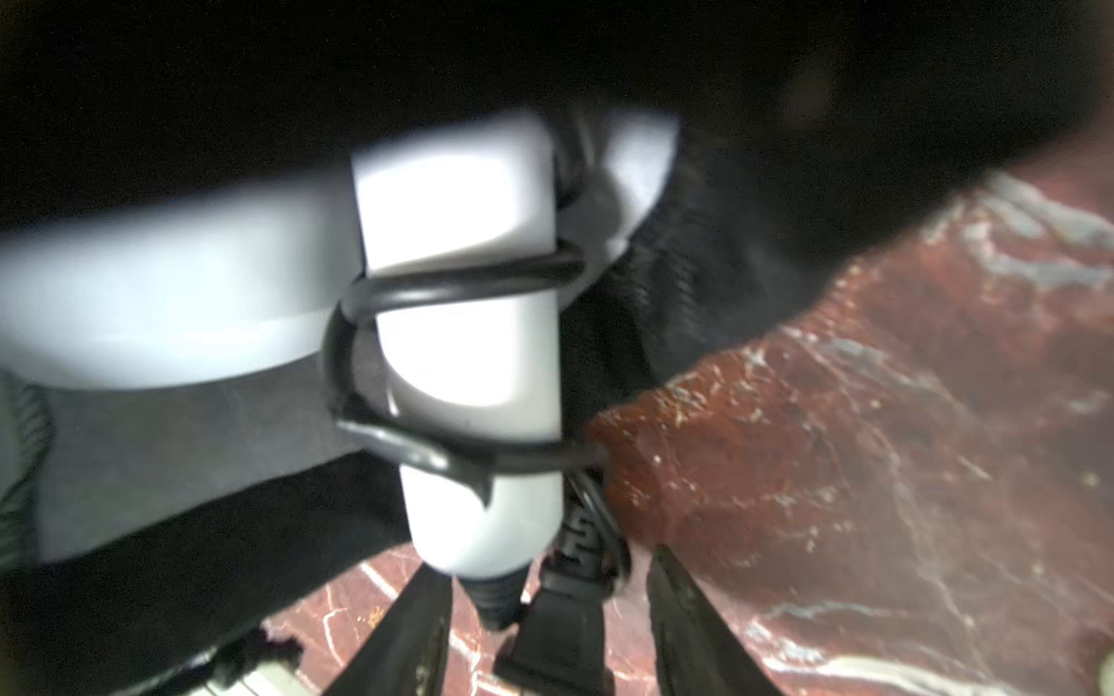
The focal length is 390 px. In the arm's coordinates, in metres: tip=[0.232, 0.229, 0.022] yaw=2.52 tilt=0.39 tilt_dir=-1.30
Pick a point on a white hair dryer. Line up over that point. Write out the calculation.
White hair dryer: pixel (457, 337)
Where the gripper would land: (567, 522)
Offset right in the image: about -0.006 m
Offset up in the image: about 0.058 m
Image right, in the arm's axes = (cos(yaw), sin(yaw)) = (cos(2.52), sin(2.52)) = (-0.813, 0.582)
Image up, in the arm's axes = (-sin(yaw), cos(yaw)) = (-0.582, -0.813)
Move = offset right * image right + offset up * image up = -0.006 * (-0.813, 0.582) + 0.058 * (-0.582, -0.813) = (-0.029, -0.051) m
Target = tip + move = (0.232, 0.229) + (-0.029, -0.051) = (0.203, 0.178) m
Length of the move = sqrt((-0.029)^2 + (-0.051)^2) = 0.059 m
Lined up to begin with (within 0.02 m)? 0.059 >= 0.02, so no
